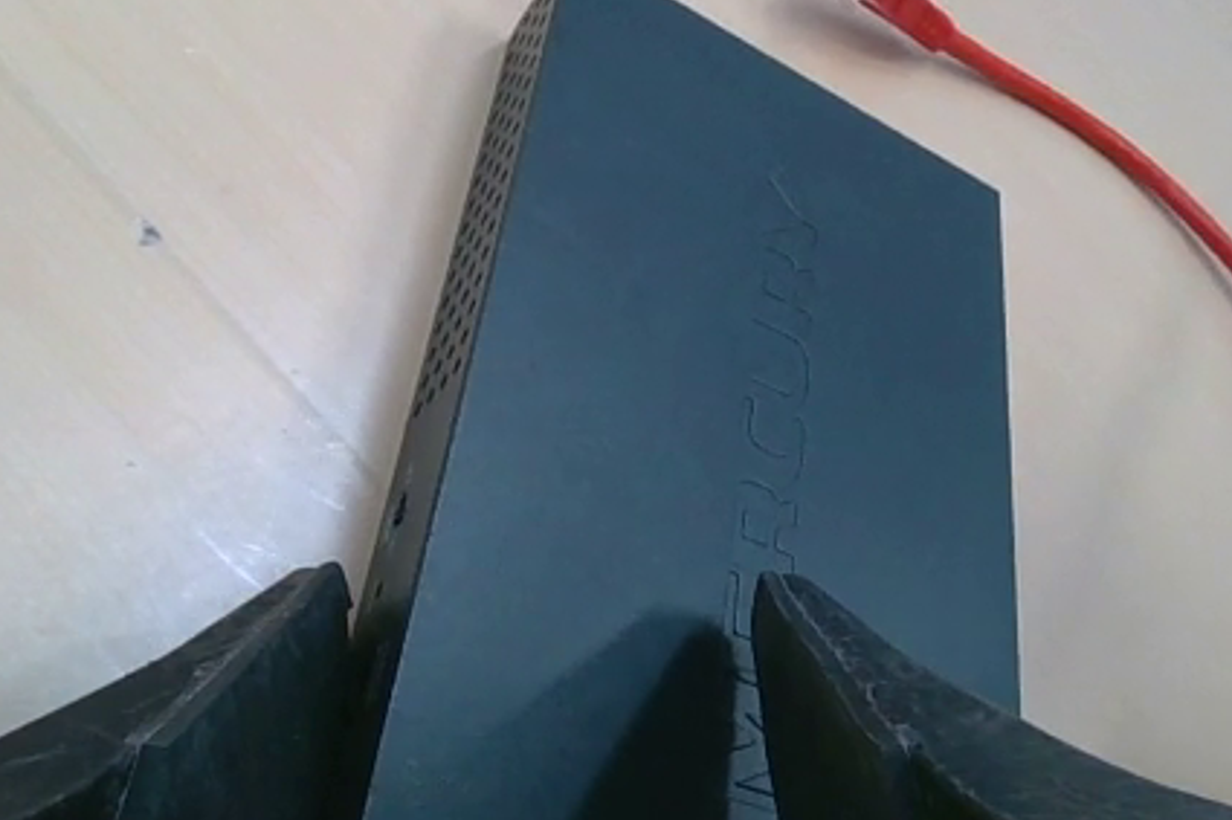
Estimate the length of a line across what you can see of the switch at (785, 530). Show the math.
Real size ≈ 10.0 cm
Opposite edges: (404, 429), (1012, 590)
Apparent size = sqrt((1012 - 404)^2 + (590 - 429)^2) = 629 px
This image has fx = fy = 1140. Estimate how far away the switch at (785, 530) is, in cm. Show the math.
Distance = focal length * real size / apparent size = 1140 * 10.0 / 629 = 18.1 cm
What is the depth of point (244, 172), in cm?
17.2
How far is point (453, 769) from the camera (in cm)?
12.6
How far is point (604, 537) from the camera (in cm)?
14.8
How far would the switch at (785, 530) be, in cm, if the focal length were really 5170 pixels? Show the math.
Distance = focal length * real size / apparent size = 5170 * 10.0 / 629 = 82.2 cm
